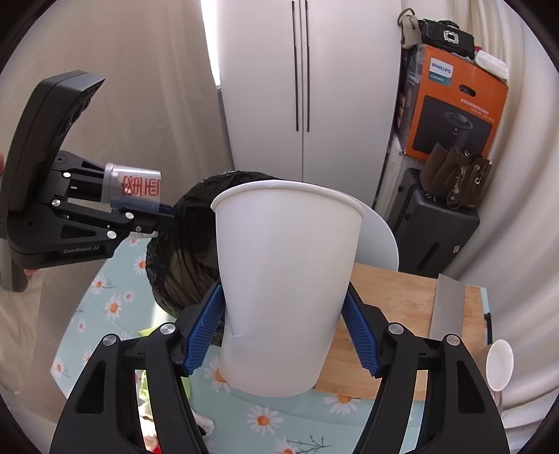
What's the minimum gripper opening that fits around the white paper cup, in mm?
60
